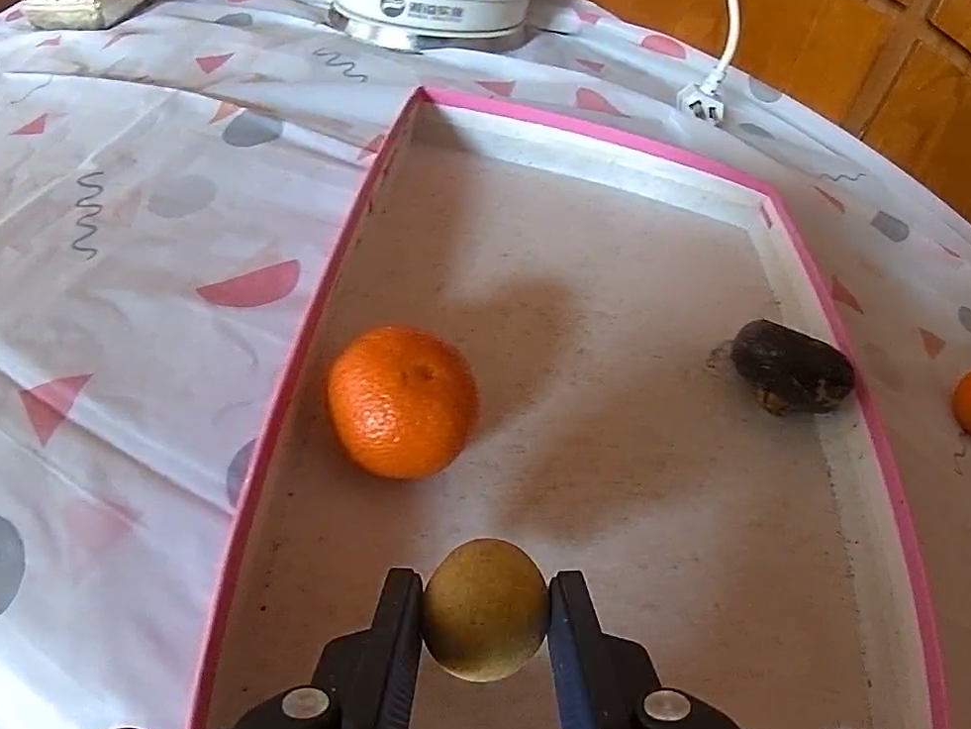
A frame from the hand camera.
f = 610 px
If the goal is to get the dark fruit near <796, 374> nearer the photo's vertical midline, should I tap its right or left side? Answer: Right
With only the camera's flash as light, would the dark fruit near <796, 374> receive more flash light than the yellow fruit near <483, 611>? Answer: No
Is the dark fruit near <796, 374> closer to the left or right edge of the photo? Answer: Right
